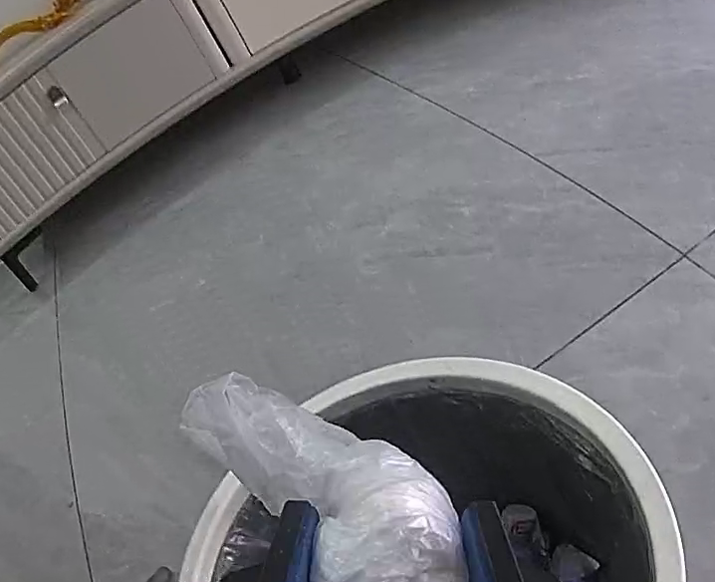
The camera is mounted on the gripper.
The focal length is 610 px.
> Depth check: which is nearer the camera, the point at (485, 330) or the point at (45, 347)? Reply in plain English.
The closer one is the point at (485, 330).
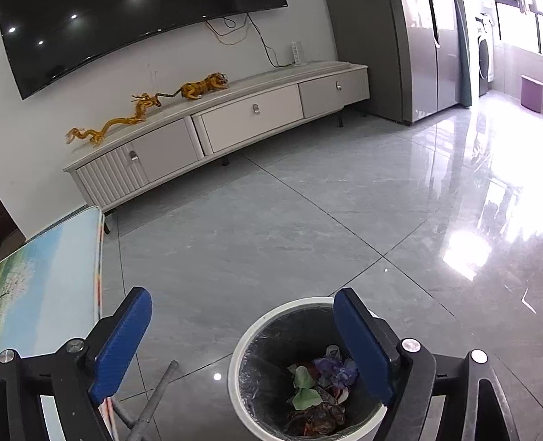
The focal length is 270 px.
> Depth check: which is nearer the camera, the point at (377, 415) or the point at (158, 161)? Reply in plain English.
The closer one is the point at (377, 415).
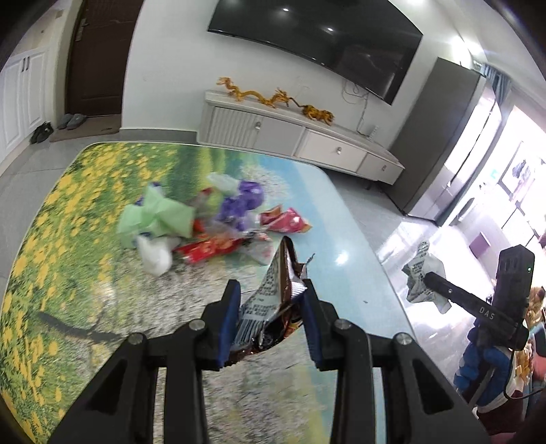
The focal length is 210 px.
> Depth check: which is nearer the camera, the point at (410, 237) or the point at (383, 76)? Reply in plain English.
The closer one is the point at (383, 76).
